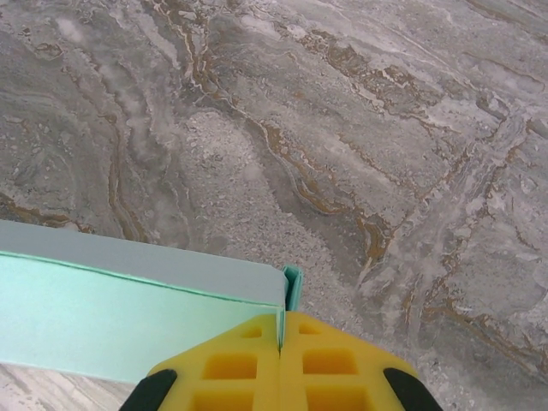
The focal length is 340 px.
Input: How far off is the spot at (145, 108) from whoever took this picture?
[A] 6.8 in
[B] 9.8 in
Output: [B] 9.8 in
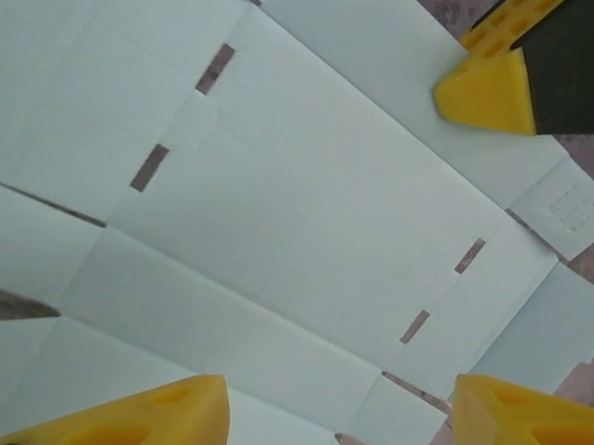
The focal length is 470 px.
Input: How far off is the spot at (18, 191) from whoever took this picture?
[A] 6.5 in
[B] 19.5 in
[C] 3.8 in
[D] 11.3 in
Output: [A] 6.5 in
